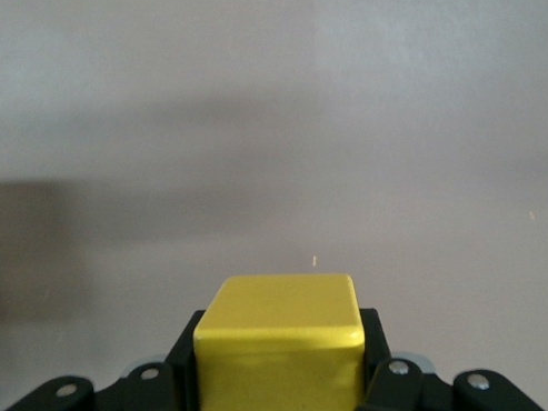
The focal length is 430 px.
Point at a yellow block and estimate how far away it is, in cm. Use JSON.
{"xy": [280, 340], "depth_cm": 12.7}
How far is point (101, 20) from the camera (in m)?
0.427
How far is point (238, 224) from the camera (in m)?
0.477
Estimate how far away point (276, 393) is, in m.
0.128
